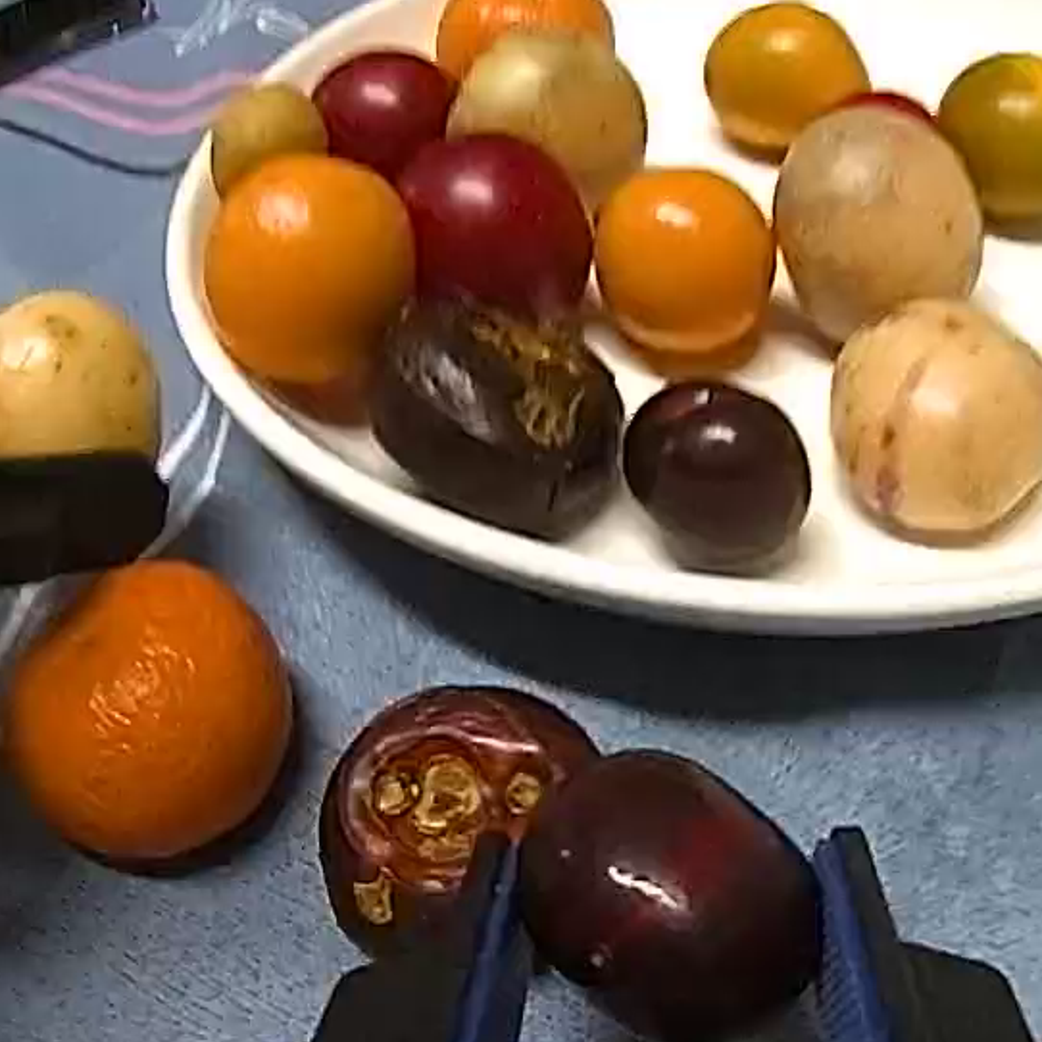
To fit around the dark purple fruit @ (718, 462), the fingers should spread 2.5 centimeters.
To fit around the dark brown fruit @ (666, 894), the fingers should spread 3.0 centimeters.
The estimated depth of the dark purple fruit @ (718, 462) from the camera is 17.3 centimeters.
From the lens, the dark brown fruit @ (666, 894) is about 10.1 centimeters away.
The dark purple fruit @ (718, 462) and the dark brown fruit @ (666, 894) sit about 8.5 centimeters from each other.
